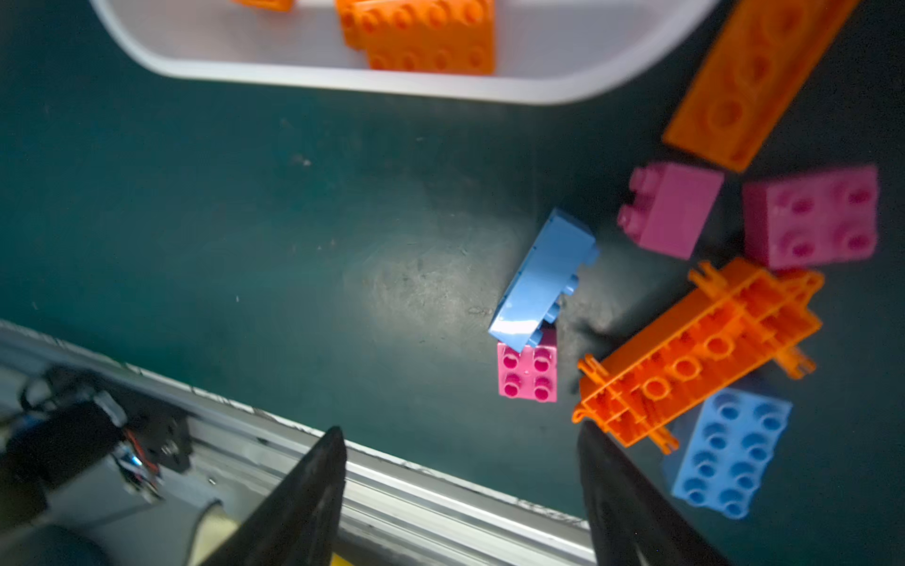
(1) Claim one: the blue brick near (563, 248) sits left of the orange lego near (740, 323). Claim two: the blue brick near (563, 248) sits right of the orange lego near (740, 323). Which claim is false, the second claim or the first claim?
1) the second claim
2) the first claim
Solution: 1
(2) In a 180-degree rotated copy of this photo, is the gripper to the right of the orange lego near (740, 323)?
1) yes
2) no
Solution: 1
(3) In the camera's view, shifting the gripper which way, left or right, would narrow the sideways gap to the pink brick near (812, 213)?
1) right
2) left
Solution: 1
